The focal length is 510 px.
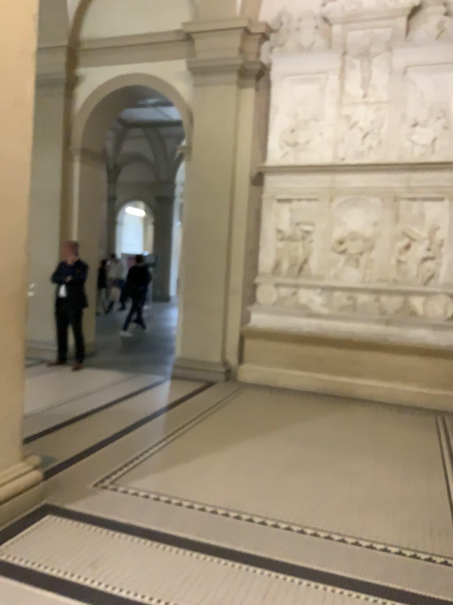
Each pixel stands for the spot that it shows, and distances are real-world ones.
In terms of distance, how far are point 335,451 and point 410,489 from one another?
2.54ft

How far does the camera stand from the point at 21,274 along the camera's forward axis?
3113 mm

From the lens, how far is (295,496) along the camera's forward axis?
11.4 ft

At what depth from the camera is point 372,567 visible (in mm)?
2705

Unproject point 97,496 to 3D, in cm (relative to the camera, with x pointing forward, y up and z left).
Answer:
(332, -127, 85)

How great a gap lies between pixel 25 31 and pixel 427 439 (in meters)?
4.59

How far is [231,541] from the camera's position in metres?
2.88

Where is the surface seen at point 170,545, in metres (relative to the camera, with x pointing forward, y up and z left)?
(2.80, -1.34, 0.32)

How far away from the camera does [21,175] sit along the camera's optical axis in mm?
2959

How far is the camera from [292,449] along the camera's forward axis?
172 inches

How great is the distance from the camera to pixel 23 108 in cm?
293

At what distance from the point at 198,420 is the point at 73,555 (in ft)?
7.83

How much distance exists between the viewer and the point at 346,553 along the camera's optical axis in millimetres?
2820

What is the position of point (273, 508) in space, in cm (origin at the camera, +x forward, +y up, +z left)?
(330, -134, -30)

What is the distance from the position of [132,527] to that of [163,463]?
1.00 meters

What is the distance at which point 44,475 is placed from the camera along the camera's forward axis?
3.47m
